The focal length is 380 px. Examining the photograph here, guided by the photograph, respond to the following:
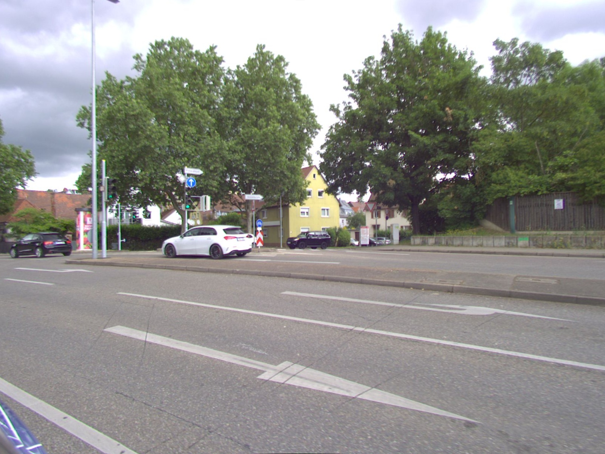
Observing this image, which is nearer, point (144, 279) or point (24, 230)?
point (144, 279)

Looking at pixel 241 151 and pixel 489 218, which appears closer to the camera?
pixel 489 218

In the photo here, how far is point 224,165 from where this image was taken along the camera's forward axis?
33.7 m

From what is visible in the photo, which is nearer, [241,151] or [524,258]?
[524,258]

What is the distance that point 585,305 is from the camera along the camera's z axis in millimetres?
6294

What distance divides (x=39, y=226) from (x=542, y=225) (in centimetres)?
4313

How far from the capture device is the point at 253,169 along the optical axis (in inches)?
1435

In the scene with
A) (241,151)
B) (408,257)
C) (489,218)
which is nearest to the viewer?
(408,257)

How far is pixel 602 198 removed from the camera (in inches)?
630

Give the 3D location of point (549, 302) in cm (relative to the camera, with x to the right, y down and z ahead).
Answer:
(430, 128, 657)

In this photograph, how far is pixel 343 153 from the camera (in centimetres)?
2531

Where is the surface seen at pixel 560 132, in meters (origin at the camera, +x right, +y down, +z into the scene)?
(12.33, -4.41, 18.02)

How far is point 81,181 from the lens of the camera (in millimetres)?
32827

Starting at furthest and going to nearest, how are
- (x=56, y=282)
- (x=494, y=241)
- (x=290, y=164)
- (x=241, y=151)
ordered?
(x=290, y=164), (x=241, y=151), (x=494, y=241), (x=56, y=282)

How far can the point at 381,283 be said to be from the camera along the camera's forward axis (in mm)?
8320

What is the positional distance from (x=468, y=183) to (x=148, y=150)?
2618cm

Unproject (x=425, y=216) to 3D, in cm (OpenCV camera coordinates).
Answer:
(1136, -93, 3484)

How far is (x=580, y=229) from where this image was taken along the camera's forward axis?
1652 centimetres

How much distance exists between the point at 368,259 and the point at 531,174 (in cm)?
1054

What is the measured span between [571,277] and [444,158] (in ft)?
42.0

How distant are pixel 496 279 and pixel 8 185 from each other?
4810 centimetres

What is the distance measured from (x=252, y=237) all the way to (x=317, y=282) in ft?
21.7

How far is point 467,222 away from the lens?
851 inches
